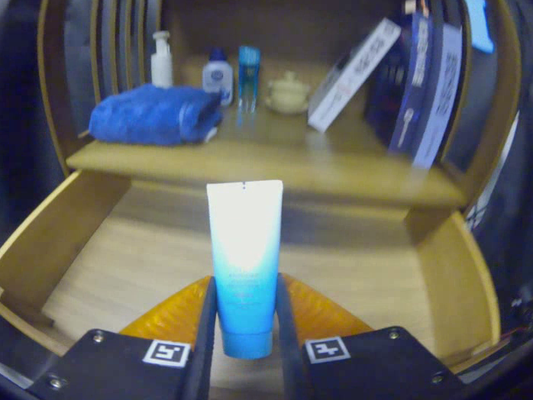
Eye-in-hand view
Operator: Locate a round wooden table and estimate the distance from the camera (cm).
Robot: This image doesn't seem to have a round wooden table in it.
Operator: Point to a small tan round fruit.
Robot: I can't find the small tan round fruit in this picture.
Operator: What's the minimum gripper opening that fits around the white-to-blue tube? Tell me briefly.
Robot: About 3.4 centimetres across.
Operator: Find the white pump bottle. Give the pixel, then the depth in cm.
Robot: x=162, y=60, 39.2 centimetres
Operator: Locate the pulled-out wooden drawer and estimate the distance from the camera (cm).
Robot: x=81, y=236, 27.7 centimetres
